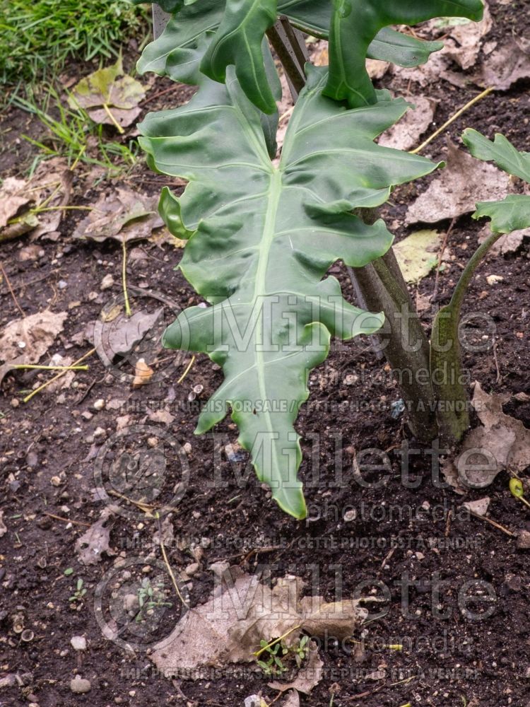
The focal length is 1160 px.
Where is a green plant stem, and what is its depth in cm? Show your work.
Position in the image: (452, 355)
Opposite edges: (444, 438), (487, 237)
Apparent size = √((487 - 444)² + (438 - 237)²) = 206 px
Real size ≈ 18.5 cm
Distance = focal length · real size / apparent size = 1160 · 18.5 / 206 = 104.2 cm
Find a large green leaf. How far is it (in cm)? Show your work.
Position in the image: (273, 247)
Opposite edges: (280, 505), (309, 71)
Apparent size = √((309 - 280)² + (505 - 71)²) = 435 px
Real size ≈ 32.7 cm
Distance = focal length · real size / apparent size = 1160 · 32.7 / 435 = 87.2 cm
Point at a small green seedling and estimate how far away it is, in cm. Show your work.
Position in the image: (150, 599)
Opposite edges: (138, 623), (155, 584)
Apparent size = √((155 - 138)² + (623 - 584)²) = 43 px
Real size ≈ 4.1 cm
Distance = focal length · real size / apparent size = 1160 · 4.1 / 43 = 110.6 cm
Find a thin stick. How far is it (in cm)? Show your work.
Position in the image: (169, 565)
Opposite edges: (156, 513), (186, 608)
Apparent size = √((186 - 156)² + (608 - 513)²) = 100 px
Real size ≈ 9.7 cm
Distance = focal length · real size / apparent size = 1160 · 9.7 / 100 = 112.5 cm
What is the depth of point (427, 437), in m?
1.116
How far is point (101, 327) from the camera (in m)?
1.355
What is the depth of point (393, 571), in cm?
107.5
